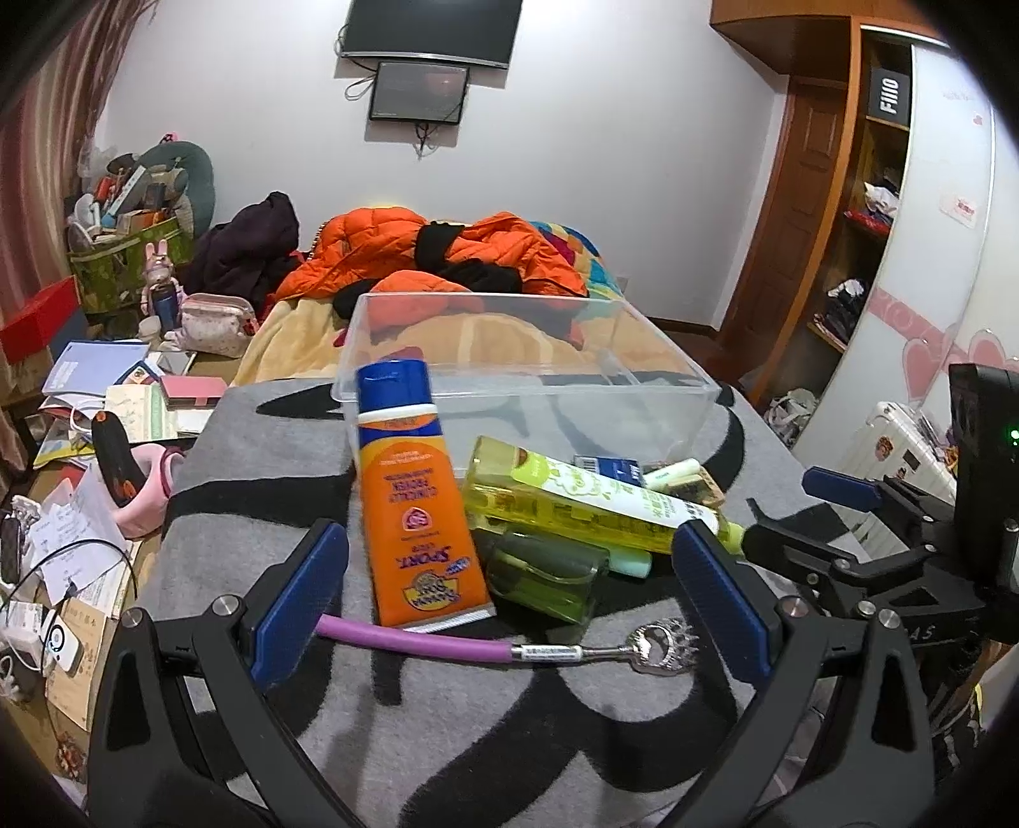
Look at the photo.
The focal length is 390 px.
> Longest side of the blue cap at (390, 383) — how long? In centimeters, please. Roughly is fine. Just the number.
3
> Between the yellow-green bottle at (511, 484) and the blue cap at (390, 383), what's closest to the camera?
blue cap
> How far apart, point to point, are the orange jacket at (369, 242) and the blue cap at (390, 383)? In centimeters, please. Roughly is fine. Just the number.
68
